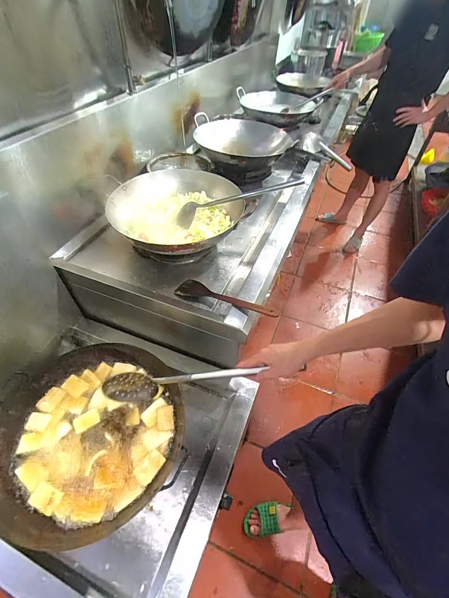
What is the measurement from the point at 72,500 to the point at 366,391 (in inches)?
55.49

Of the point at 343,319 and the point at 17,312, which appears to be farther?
the point at 343,319

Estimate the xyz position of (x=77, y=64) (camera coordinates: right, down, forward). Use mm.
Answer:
(-508, -808, 965)

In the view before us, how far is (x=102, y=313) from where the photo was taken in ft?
3.620

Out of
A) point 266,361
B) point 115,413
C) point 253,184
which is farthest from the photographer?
point 253,184

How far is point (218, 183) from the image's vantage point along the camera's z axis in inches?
46.56

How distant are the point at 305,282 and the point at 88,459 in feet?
5.823

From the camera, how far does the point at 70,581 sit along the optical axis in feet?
2.124

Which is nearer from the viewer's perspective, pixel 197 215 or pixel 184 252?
pixel 184 252

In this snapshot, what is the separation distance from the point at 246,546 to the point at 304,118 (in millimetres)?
2477

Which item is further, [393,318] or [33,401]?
[33,401]

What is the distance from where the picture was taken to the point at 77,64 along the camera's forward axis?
0.966m

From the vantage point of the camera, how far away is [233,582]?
102.2 cm

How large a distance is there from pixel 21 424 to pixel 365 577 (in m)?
0.851

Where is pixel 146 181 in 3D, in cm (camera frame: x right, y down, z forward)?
(-32.3, -48.7, 115.4)

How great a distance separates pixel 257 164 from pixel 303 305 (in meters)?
0.986

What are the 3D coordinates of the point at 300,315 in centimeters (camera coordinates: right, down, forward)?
(51.1, 10.8, 188.5)

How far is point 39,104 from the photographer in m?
0.950

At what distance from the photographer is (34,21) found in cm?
73.3

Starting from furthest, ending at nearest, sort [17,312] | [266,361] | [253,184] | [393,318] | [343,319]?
[343,319] > [253,184] > [17,312] > [266,361] > [393,318]

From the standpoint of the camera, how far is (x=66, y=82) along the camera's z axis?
0.955 metres

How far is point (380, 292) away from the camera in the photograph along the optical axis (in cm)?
205.1

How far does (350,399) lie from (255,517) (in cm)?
74.9
